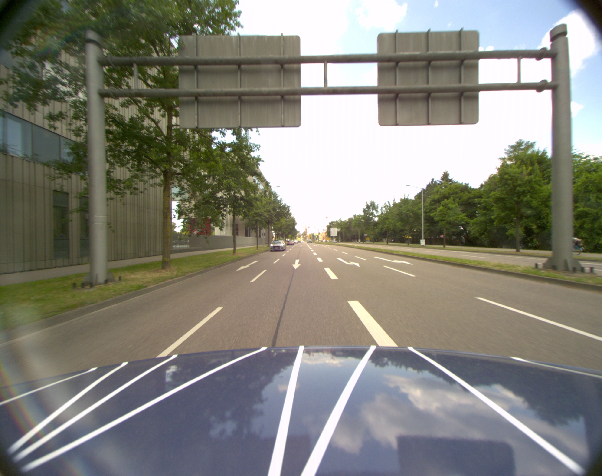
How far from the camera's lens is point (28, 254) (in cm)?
1020

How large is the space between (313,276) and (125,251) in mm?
15093

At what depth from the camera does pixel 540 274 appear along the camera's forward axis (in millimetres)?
6862

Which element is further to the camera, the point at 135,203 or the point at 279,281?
the point at 135,203

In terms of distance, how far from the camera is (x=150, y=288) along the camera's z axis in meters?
7.13

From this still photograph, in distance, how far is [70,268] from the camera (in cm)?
1165

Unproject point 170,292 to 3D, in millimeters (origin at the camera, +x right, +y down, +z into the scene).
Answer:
(-4448, 1763, 7162)

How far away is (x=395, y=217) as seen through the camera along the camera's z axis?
133 feet

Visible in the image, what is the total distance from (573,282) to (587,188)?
80.6 feet

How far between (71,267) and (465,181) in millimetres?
51383

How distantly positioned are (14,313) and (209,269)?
6.84 m

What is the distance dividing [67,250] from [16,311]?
9650 millimetres

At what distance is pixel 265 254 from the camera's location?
22992mm

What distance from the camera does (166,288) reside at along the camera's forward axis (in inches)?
300

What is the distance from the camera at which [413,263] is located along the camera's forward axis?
12338 millimetres

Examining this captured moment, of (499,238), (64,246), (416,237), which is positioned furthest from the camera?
(416,237)

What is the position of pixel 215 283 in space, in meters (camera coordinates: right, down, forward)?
(-3.48, 1.72, 8.47)

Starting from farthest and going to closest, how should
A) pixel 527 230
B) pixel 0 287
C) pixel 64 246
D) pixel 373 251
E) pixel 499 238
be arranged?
pixel 499 238
pixel 527 230
pixel 373 251
pixel 64 246
pixel 0 287

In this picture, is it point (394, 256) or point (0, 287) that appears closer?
point (0, 287)

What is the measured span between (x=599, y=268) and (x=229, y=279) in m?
18.1

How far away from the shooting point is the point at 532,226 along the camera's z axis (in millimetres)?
23635

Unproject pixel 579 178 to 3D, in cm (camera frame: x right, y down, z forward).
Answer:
(2753, -611, 2097)

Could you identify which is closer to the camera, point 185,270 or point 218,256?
point 185,270
